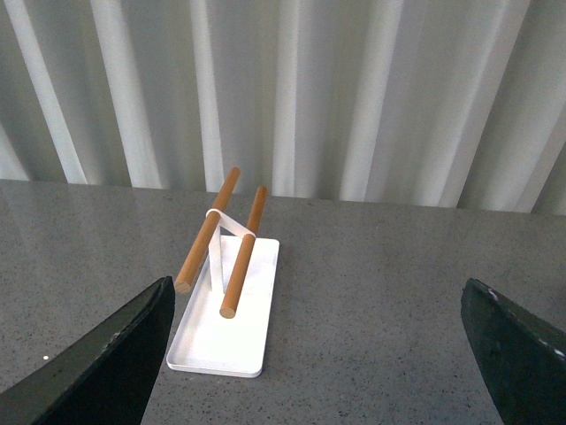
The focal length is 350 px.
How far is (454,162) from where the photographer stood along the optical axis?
2.168ft

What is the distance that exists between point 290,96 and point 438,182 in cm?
33.6

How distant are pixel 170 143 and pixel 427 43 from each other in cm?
49.9

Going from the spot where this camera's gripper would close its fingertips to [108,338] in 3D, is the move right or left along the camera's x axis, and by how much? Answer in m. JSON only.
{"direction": "left", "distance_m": 0.045}

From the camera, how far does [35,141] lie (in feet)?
2.393

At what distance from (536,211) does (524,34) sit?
36.2 cm

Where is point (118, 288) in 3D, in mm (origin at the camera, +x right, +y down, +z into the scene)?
(-227, 98, 488)

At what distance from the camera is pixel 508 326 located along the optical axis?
3.17 inches

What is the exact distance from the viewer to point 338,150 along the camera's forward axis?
69.3cm

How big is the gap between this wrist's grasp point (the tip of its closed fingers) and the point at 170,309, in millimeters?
40

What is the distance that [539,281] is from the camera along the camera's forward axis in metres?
0.542

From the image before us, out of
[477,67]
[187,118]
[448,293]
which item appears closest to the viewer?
[448,293]

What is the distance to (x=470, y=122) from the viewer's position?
618 mm

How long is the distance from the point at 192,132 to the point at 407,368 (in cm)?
54.8

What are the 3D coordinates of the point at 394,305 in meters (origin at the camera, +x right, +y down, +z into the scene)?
(0.154, 0.121, 0.482)

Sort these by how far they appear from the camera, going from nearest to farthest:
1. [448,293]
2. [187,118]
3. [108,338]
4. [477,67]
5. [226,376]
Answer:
[108,338] < [226,376] < [448,293] < [477,67] < [187,118]

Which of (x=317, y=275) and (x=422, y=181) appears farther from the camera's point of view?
(x=422, y=181)

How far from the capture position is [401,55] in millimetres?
567

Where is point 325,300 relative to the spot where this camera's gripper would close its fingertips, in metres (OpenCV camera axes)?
(0.050, 0.092, 0.383)

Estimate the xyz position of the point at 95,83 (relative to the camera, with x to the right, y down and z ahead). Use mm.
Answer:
(-349, -250, 654)

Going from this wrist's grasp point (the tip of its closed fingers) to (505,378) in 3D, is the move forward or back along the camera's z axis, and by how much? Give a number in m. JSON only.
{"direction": "back", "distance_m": 0.019}

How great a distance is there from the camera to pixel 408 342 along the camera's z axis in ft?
1.411

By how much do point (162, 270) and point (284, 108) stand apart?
0.344 metres

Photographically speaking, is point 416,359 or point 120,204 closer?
point 416,359

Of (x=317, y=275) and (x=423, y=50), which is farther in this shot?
(x=423, y=50)

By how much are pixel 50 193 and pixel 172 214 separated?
27.5cm

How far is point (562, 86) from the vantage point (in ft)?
1.883
